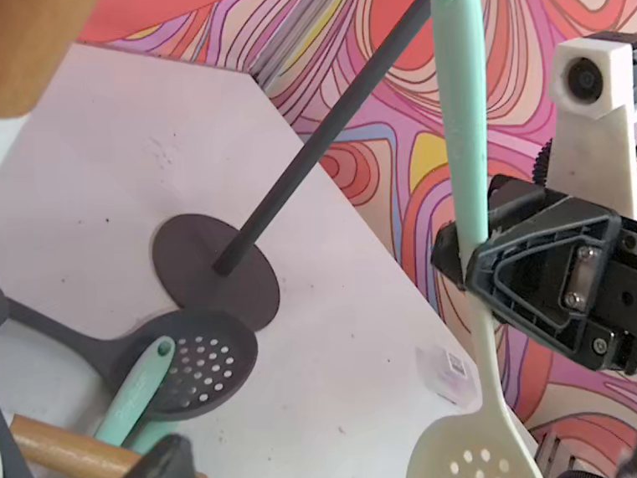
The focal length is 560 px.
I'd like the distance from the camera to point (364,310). The camera is 72.5 cm from point (364,310).
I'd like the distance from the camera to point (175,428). The camera is 44.5 cm from point (175,428).
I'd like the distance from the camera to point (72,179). The camera is 56.4 cm from point (72,179).
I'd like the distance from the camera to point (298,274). The camera is 68.7 cm from point (298,274).
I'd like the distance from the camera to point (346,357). The camera is 64.0 cm from point (346,357).
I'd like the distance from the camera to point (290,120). The camera is 103.4 cm from point (290,120).
